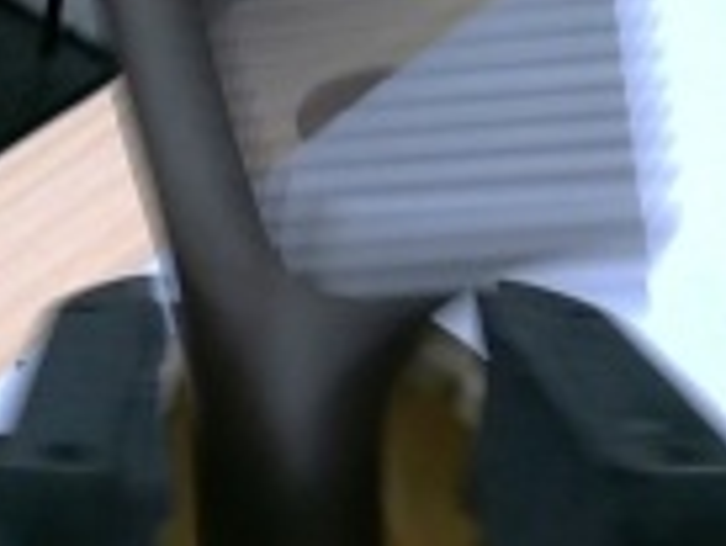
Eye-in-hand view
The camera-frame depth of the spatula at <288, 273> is 100 mm.
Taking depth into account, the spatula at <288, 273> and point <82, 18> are 1586 mm apart.
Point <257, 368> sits 98 mm from the camera.
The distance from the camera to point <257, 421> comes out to 97 mm.
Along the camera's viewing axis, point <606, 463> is 80 mm out.
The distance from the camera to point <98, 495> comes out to 77 mm.
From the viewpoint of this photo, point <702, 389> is 254 mm away.
